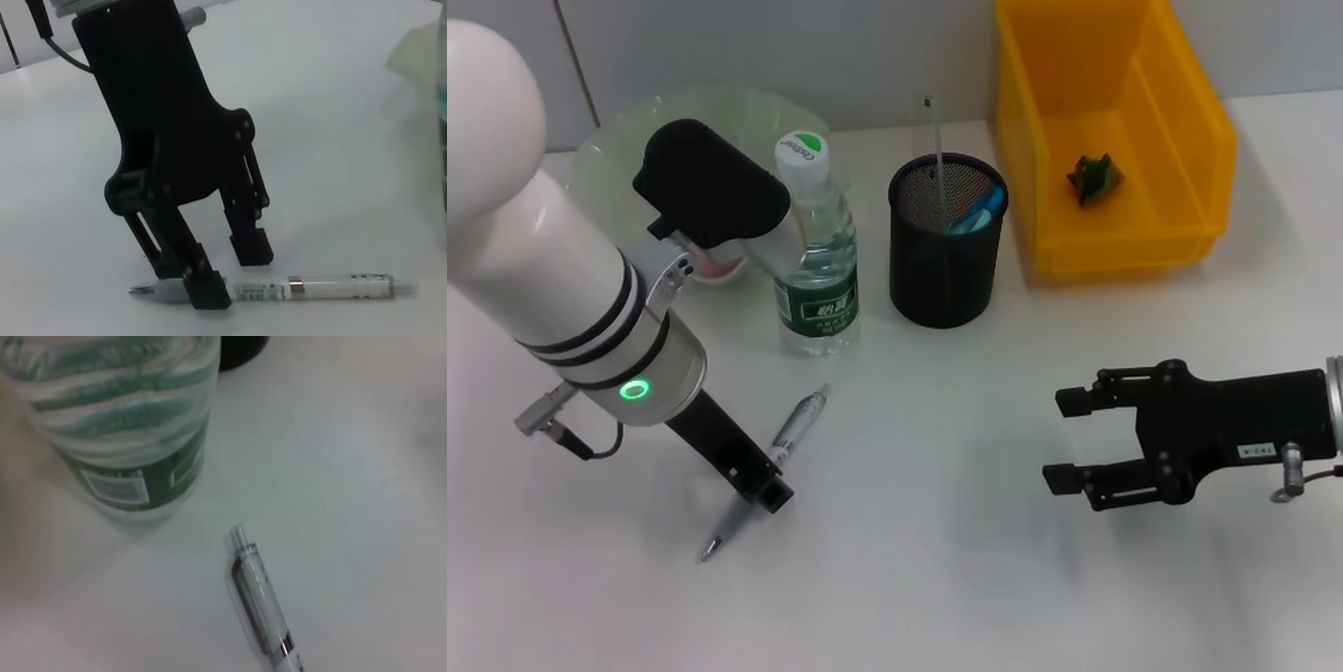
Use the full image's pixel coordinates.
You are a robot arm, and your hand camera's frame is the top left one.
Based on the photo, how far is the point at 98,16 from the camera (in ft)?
0.990

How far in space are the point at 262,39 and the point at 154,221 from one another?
0.452 meters

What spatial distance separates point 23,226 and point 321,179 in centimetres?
20.3

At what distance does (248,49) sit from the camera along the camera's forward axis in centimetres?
72.0

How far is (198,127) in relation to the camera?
32.6 centimetres

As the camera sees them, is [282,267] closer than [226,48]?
Yes

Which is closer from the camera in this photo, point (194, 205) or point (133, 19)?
point (133, 19)

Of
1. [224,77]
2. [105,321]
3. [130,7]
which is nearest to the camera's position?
[130,7]

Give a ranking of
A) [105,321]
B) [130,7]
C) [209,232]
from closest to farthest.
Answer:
[130,7] < [105,321] < [209,232]

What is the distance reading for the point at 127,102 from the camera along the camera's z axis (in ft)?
1.032

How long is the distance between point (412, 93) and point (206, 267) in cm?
28.0

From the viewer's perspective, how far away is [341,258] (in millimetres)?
392

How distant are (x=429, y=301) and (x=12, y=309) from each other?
0.227 meters

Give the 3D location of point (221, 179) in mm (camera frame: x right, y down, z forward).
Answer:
(-1, 5, 338)

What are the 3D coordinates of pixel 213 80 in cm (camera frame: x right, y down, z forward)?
(-1.0, -8.0, 66.3)

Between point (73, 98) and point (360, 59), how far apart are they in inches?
10.67

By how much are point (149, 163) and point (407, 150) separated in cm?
22.5

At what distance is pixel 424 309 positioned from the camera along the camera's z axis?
1.128 ft

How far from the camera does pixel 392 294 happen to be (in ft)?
1.163

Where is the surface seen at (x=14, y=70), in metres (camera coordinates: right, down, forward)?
(-0.236, -0.110, 0.821)

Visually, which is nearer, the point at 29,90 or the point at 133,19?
the point at 133,19

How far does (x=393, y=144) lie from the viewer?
49.1cm

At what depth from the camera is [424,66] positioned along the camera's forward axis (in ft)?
1.536
